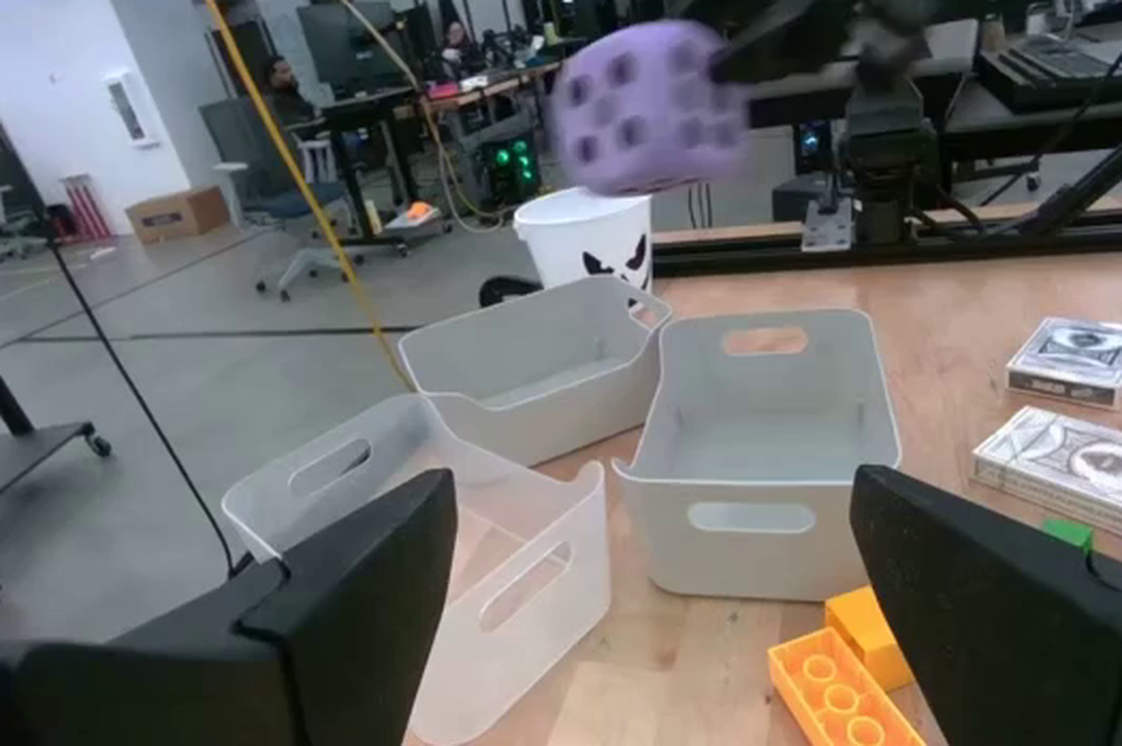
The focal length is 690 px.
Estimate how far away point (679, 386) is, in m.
0.50
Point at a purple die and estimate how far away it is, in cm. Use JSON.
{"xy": [651, 124], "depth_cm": 36.4}
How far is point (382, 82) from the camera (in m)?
4.24
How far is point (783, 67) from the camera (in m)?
0.39
